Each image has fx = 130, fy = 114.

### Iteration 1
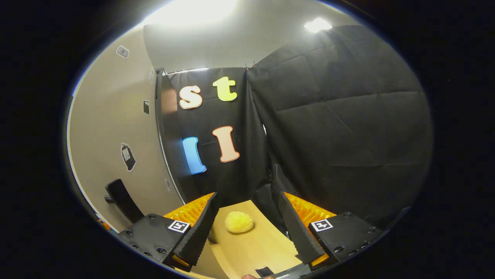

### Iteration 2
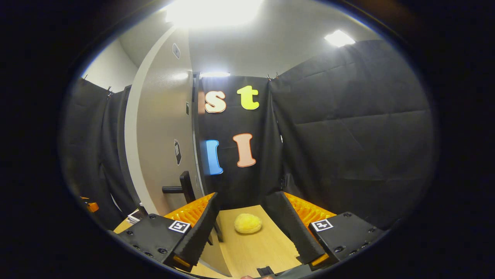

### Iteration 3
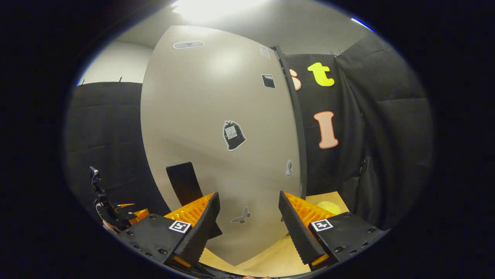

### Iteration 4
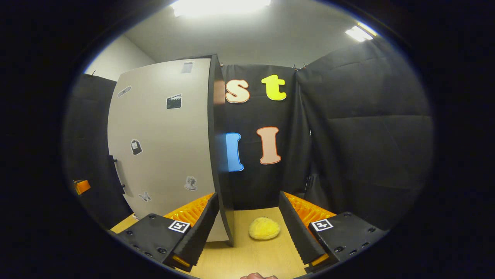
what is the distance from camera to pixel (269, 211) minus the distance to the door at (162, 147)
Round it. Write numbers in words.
Forty-six centimetres

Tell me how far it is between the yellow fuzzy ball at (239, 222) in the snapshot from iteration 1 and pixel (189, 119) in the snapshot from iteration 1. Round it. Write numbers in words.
Eighty-eight centimetres

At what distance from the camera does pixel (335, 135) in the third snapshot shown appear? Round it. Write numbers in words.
Eighty-two centimetres

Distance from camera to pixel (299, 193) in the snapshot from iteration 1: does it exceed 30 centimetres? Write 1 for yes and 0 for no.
1

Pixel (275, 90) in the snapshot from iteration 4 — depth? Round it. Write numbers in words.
Ninety-seven centimetres

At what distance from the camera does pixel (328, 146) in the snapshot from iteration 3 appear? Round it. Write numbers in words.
Eighty-four centimetres

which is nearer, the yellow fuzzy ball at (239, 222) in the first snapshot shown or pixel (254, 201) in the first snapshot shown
The yellow fuzzy ball at (239, 222) in the first snapshot shown

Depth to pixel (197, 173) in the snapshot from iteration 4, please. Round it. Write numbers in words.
Thirty-five centimetres

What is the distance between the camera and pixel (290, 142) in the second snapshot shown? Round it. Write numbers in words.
Ninety-seven centimetres

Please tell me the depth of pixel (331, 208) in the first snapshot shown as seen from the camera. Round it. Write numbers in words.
Fifty-four centimetres

